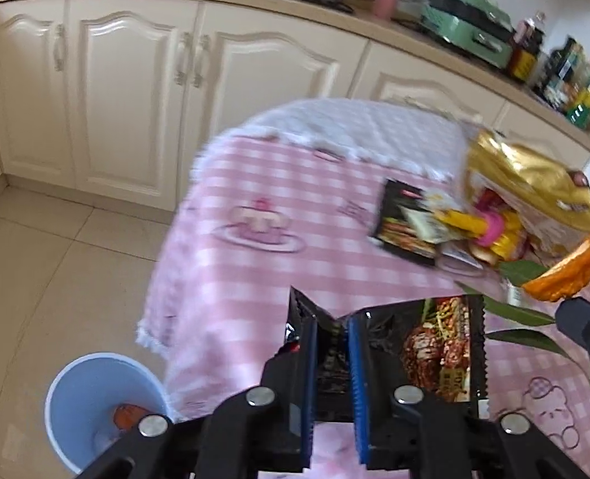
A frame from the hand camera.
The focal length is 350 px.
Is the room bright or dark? Bright and evenly lit
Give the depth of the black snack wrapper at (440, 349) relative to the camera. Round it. 12 cm
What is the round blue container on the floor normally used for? It is normally used for holding rubbish.
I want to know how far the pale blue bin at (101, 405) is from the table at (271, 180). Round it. 66 cm
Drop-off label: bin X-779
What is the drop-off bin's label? X-779
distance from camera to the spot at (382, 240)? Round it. 25 cm
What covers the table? A pink and white checked tablecloth covers it, with a pale cloth at the far end.
